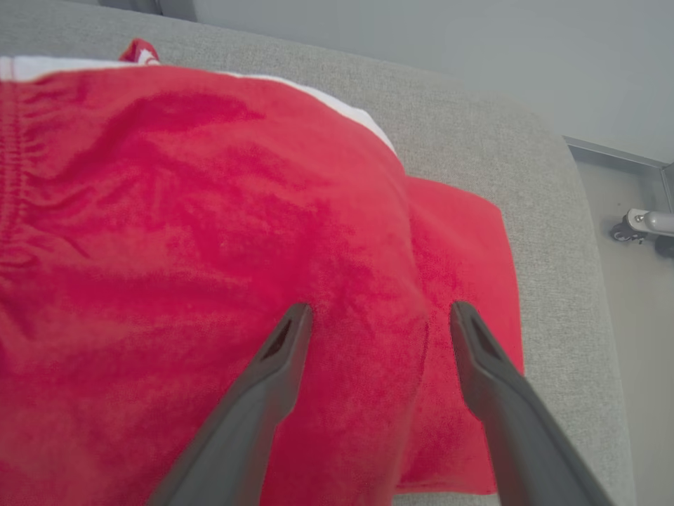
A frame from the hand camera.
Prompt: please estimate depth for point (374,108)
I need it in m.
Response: It's about 0.233 meters away.

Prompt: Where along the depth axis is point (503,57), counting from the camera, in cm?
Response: 47.0 centimeters from the camera.

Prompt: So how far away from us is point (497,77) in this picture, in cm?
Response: The camera is 49.9 centimeters from point (497,77).

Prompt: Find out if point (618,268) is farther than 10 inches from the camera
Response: yes

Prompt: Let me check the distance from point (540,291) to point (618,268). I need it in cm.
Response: That's roughly 61.4 centimeters.

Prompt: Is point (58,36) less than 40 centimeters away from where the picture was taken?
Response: yes

